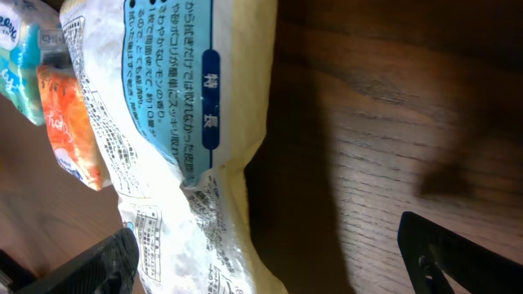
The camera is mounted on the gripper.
* **side offset from the gripper to the bag at pixel (172, 56):** 0.024 m left
* **the bag at pixel (172, 56) forward distance from tips along the gripper's pointing direction:** 0.006 m
* **the orange packet left/right from fingers:** 0.114 m left
* **the orange packet forward offset from fingertips along the gripper's pointing direction:** 0.074 m
* **tool-frame up/down offset to the orange packet:** 0.014 m up
